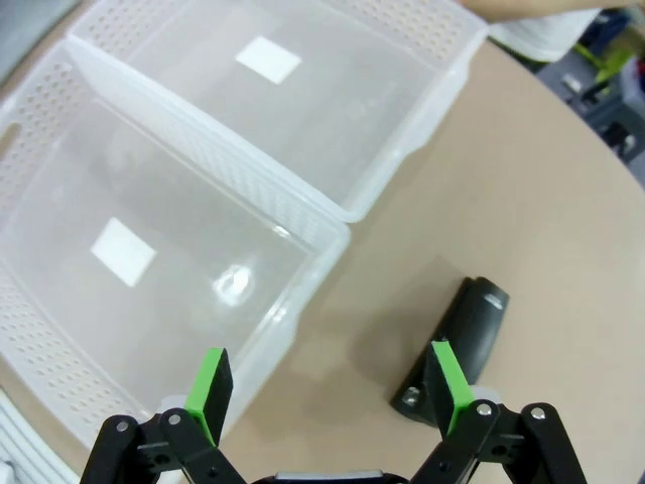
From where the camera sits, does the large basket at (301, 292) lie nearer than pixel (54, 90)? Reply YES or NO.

YES

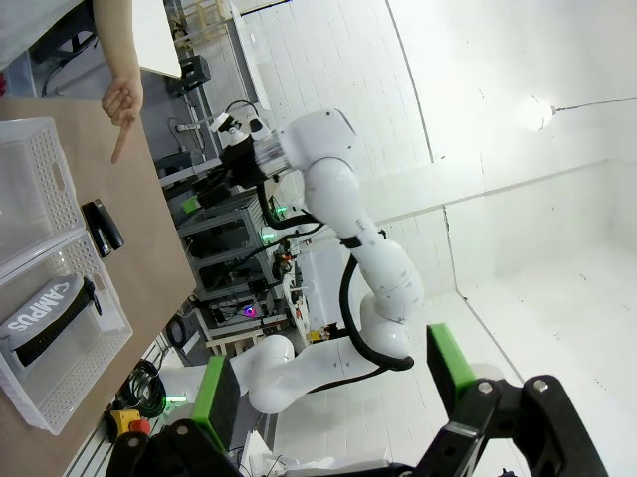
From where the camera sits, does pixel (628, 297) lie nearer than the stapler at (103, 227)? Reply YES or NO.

NO

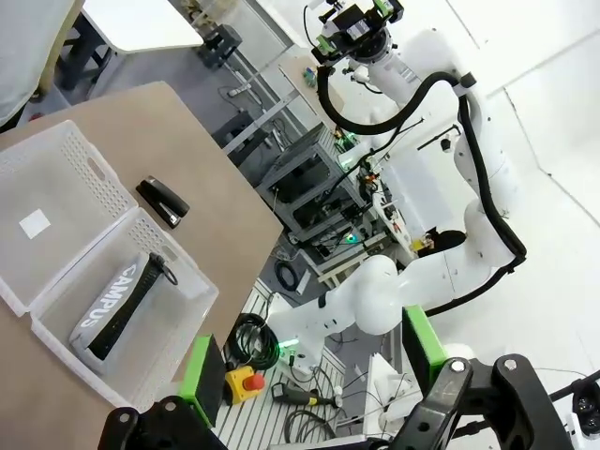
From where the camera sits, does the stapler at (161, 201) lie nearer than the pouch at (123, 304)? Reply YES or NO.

NO

